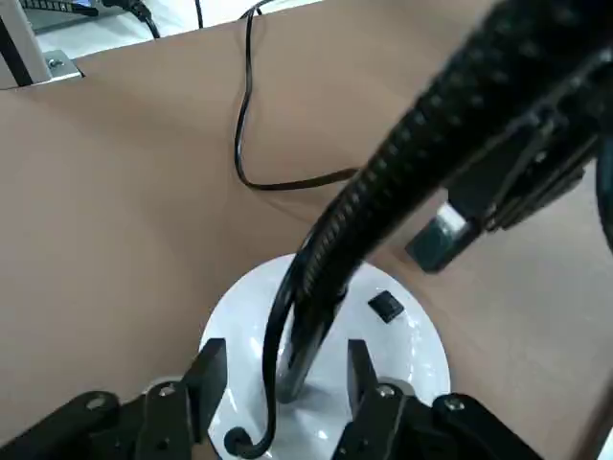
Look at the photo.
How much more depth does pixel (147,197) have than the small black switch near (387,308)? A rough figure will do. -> about 40 millimeters
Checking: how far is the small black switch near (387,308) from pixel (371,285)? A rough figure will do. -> about 22 millimeters
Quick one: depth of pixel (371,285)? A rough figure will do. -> about 237 millimeters
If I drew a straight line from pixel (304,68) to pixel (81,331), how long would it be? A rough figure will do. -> about 315 millimeters
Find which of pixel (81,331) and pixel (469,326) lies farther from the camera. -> pixel (469,326)
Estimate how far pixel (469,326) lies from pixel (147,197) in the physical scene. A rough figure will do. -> about 234 millimeters
